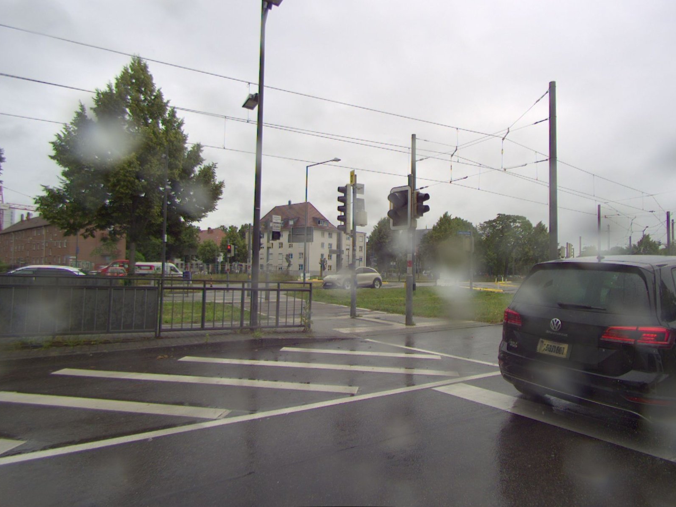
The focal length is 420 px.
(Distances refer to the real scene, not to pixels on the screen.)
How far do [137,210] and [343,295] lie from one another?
16.2 metres

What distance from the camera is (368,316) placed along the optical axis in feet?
35.9

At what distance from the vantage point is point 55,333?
6413mm

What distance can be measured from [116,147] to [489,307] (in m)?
28.1

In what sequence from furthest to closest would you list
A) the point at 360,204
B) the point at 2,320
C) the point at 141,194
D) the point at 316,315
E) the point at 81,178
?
the point at 141,194 → the point at 81,178 → the point at 360,204 → the point at 316,315 → the point at 2,320

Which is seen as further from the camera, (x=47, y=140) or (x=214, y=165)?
(x=214, y=165)

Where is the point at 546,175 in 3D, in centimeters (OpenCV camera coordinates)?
(844, -301, 1659)

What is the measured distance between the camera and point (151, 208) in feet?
87.2

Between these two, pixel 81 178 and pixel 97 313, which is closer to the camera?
pixel 97 313

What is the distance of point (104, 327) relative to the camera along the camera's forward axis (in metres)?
6.69

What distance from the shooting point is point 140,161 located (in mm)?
26527

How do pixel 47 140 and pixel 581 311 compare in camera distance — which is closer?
pixel 581 311

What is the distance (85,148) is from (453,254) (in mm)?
62839

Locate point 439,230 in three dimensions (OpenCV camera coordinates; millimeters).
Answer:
(18314, -3920, 74490)

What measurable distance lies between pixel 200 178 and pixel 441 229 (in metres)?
53.3

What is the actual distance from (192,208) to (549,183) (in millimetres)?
23345

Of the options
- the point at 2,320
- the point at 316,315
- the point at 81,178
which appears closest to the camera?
the point at 2,320

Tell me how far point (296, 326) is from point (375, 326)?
1.75 m

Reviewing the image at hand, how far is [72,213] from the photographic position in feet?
87.9

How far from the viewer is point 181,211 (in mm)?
29739

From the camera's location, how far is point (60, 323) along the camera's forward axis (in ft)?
20.6

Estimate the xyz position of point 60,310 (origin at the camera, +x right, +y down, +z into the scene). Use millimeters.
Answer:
(-4197, 829, 6406)

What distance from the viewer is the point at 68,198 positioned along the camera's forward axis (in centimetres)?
2666
